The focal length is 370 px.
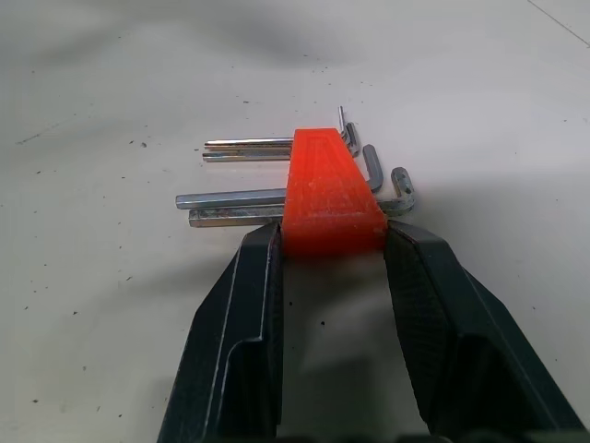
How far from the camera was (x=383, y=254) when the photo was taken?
0.09 metres

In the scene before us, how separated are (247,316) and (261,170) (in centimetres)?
6.7

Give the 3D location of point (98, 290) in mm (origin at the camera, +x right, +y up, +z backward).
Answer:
(-51, -18, -95)

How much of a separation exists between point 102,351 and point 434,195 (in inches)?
4.14

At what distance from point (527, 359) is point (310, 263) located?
0.180 feet

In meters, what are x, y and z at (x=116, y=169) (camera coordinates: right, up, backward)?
(-0.057, 0.017, -0.118)

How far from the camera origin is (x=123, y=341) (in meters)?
0.09

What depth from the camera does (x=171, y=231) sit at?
106mm

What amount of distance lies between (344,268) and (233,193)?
4.0 cm

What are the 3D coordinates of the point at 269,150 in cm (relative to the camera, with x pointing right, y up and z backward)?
(-0.7, 2.4, -12.2)

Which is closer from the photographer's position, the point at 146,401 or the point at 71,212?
the point at 146,401

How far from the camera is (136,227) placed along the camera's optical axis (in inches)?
4.18

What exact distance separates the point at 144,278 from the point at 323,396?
5.5 cm

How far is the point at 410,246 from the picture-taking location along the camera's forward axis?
0.08 metres

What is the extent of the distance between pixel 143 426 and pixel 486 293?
0.08 meters

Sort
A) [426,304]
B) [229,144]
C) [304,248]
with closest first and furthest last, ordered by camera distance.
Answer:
1. [426,304]
2. [304,248]
3. [229,144]

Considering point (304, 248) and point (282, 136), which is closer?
point (304, 248)

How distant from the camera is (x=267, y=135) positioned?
130 millimetres

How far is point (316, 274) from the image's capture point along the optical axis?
0.10 meters

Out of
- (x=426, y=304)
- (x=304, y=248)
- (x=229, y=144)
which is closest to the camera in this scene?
(x=426, y=304)

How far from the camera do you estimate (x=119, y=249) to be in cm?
10.2

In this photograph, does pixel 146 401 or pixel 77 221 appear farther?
pixel 77 221

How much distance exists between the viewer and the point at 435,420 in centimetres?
6.9
